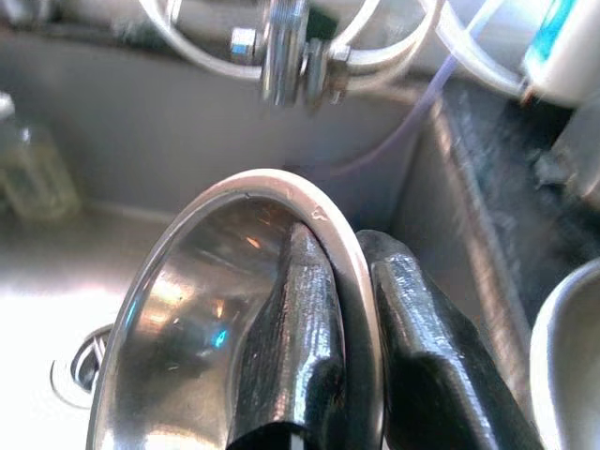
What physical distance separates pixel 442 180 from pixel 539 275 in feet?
0.343

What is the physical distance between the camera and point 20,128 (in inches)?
16.45

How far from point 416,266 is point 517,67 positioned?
1.215ft

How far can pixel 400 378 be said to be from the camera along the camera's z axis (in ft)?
0.196

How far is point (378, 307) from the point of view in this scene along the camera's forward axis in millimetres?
68

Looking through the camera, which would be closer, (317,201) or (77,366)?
(317,201)

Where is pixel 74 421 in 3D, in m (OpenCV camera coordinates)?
(-0.199, 0.176, 0.324)

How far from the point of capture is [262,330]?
0.063 meters

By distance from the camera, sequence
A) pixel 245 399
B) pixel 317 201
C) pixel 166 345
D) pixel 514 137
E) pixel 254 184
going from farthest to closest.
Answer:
pixel 514 137, pixel 166 345, pixel 254 184, pixel 317 201, pixel 245 399

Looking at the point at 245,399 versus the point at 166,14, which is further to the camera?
the point at 166,14

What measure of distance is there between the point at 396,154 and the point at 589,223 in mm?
203

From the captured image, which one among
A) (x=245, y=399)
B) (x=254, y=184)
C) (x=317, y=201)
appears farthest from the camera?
(x=254, y=184)

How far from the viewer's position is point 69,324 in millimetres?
391

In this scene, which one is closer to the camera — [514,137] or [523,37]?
[514,137]

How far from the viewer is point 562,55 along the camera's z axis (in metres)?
0.266

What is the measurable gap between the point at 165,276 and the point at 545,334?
0.137 meters

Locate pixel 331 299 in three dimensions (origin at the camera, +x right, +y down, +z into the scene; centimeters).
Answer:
(0.5, 1.4, 6.5)

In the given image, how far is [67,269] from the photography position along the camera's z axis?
0.444 m

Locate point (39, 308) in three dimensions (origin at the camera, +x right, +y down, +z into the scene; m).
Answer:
(-0.284, 0.097, 0.401)

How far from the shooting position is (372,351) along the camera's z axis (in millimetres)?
65

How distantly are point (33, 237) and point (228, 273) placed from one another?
17.83 inches

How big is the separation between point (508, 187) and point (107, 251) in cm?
44.7

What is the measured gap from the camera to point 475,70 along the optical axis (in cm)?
32.0
